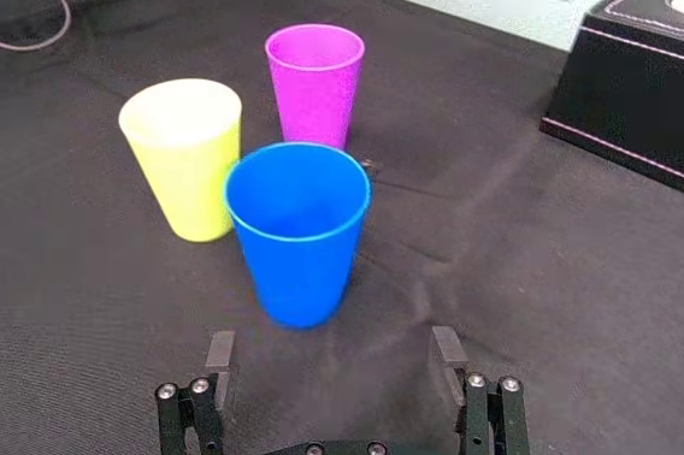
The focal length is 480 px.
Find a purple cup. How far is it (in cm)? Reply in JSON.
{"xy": [318, 92], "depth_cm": 29.5}
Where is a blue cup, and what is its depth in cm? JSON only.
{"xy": [296, 195], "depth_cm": 24.8}
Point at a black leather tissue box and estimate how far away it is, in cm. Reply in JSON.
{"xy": [618, 98], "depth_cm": 32.0}
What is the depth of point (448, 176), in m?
0.335
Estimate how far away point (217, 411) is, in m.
0.146
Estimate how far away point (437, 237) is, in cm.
29.3
